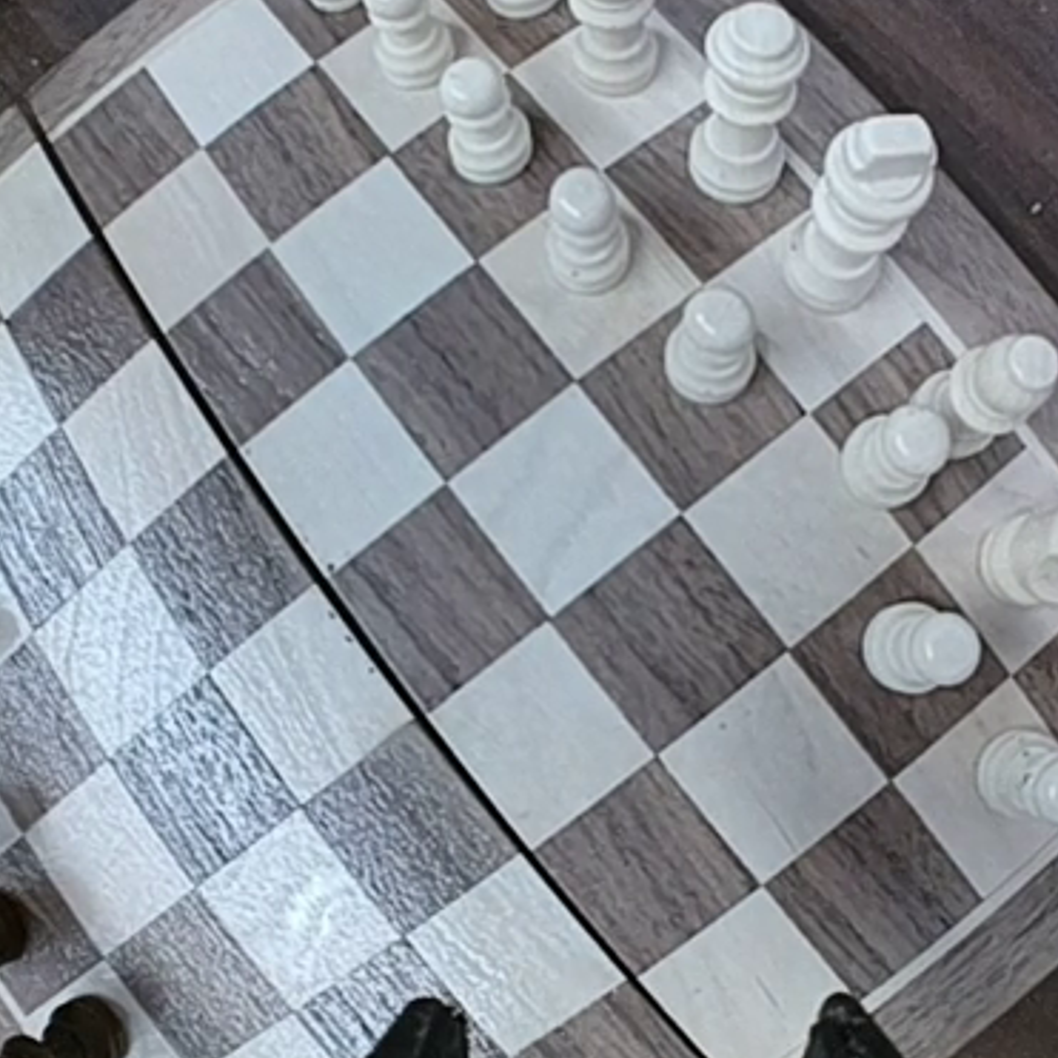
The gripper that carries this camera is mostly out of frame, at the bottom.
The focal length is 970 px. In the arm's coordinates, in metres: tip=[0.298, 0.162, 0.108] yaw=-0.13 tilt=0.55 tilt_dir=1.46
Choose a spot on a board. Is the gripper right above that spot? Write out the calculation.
Board: pixel (221, 417)
Where the gripper would land: (639, 887)
Error right in the image ~ -0.079 m
Error up in the image ~ 0.087 m
Image right, in the arm's axes = (cos(yaw), sin(yaw)) = (cos(-0.13), sin(-0.13)) = (0.992, -0.130)
Image up, in the arm's axes = (-sin(yaw), cos(yaw)) = (0.130, 0.992)
Move = error right * image right + error up * image up = -0.079 * (0.992, -0.130) + 0.087 * (0.130, 0.992) = (-0.067, 0.097) m
New position = tip + move = (0.298, 0.162) + (-0.067, 0.097) = (0.231, 0.259) m
Length of the move = sqrt((-0.067)**2 + 0.097**2) = 0.118 m
Lined up (within 0.02 m)? 0.118 >= 0.02, so no
